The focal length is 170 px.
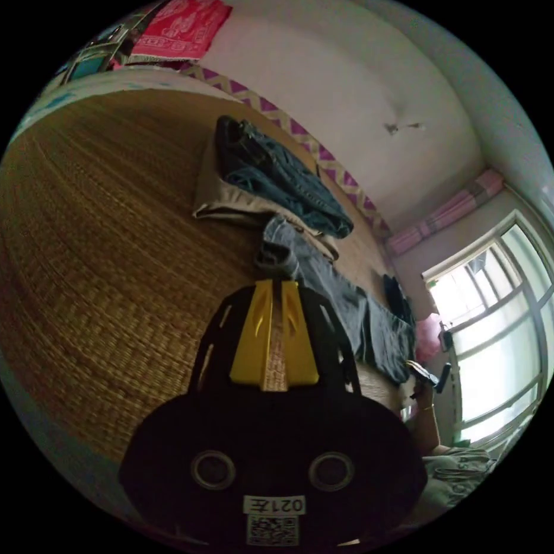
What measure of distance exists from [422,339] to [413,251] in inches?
56.98

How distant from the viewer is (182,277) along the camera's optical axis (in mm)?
214

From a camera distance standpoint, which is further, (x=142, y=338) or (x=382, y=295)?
(x=382, y=295)

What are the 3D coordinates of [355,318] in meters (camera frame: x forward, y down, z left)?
(0.506, 0.135, -0.260)

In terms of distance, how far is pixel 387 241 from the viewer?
2.281 meters

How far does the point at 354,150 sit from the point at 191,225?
234.6 centimetres

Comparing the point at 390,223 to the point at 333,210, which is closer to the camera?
the point at 333,210

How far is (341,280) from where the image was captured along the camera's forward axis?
561 millimetres

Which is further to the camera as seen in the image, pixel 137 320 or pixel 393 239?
pixel 393 239

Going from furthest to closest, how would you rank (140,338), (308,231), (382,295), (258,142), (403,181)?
(403,181), (382,295), (308,231), (258,142), (140,338)

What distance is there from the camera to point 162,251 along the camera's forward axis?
206mm

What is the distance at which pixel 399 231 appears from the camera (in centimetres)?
225.1

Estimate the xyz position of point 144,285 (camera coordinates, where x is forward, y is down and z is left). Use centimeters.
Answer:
(17.3, 1.0, 16.8)

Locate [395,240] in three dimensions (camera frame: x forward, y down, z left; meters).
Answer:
(2.128, -0.563, -1.794)

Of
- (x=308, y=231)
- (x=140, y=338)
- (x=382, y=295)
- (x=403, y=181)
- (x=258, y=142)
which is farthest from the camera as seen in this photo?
(x=403, y=181)

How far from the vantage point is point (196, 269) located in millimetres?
232

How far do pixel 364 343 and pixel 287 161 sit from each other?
633 mm

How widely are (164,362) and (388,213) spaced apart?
9.507ft

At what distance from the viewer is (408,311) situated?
3.007 ft

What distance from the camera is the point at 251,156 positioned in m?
0.284

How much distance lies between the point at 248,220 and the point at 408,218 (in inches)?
113.34

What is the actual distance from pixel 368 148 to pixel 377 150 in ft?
0.435

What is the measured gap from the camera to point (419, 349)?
1.102m
